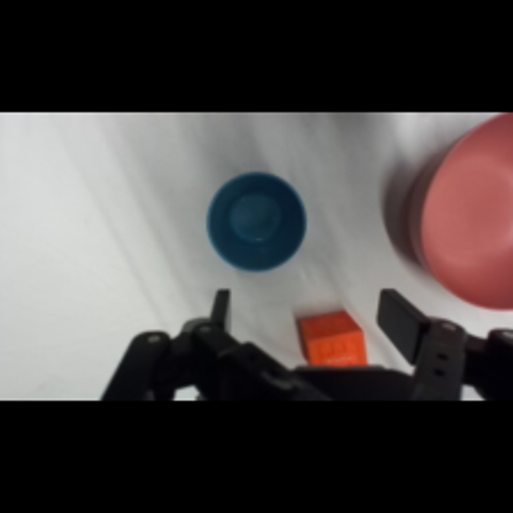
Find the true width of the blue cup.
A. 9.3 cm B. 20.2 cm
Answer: A. 9.3 cm
